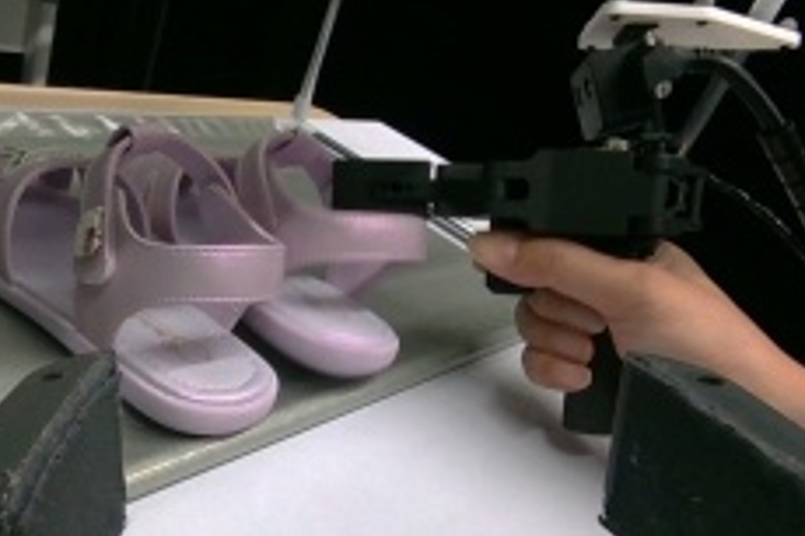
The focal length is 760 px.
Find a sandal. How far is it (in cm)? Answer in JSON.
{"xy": [134, 268], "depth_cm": 22.8}
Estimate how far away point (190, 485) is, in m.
0.240
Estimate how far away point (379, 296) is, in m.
0.387
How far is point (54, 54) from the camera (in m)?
1.979
